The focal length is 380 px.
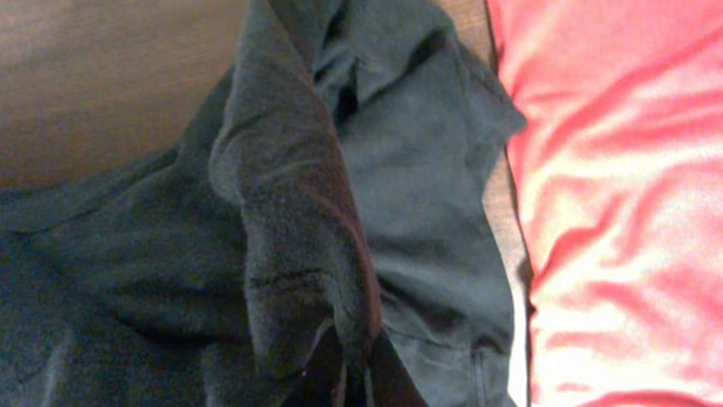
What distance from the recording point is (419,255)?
0.215 m

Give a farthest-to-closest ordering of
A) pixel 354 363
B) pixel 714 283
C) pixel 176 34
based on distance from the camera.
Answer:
pixel 176 34, pixel 714 283, pixel 354 363

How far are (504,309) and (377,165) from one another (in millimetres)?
112

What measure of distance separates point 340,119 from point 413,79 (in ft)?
0.143

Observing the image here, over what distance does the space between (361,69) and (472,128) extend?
6.5 cm

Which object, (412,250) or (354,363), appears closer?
(354,363)

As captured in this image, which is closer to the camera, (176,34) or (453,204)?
(453,204)

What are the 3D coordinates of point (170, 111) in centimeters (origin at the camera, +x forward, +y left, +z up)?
(24.9, 12.8, 6.2)

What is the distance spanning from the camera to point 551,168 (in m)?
0.198

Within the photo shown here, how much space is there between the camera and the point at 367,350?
76 mm

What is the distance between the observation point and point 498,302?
0.218 metres

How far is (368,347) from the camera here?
7.7cm

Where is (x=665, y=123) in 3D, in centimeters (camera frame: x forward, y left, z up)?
(18.1, -14.5, 3.8)

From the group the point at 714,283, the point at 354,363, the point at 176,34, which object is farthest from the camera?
the point at 176,34

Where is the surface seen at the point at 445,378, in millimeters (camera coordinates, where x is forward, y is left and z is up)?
(213, -47, -99)

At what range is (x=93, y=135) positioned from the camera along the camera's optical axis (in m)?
0.266

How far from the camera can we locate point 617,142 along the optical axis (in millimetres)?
189

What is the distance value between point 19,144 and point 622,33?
0.400 m

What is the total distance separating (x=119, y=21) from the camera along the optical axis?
244 millimetres

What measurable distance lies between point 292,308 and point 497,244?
15.0cm

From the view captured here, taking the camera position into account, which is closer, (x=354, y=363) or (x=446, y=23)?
(x=354, y=363)

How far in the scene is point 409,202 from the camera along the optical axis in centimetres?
20.9

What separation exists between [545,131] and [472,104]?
42 mm
